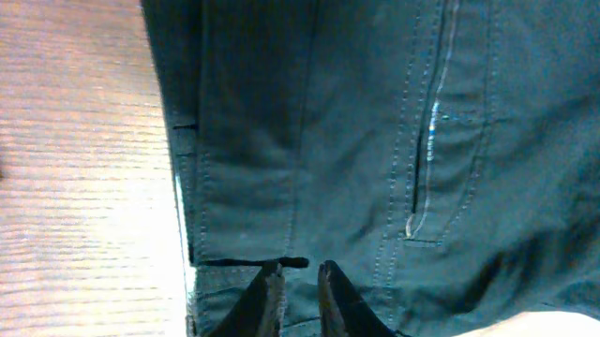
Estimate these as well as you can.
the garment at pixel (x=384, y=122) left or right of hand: right
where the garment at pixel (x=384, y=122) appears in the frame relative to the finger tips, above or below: above
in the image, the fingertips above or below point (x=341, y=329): above
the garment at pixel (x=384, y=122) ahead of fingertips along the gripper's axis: 7.5 cm
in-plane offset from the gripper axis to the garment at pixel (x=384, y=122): 4.2 cm to the right, 2.7 cm up
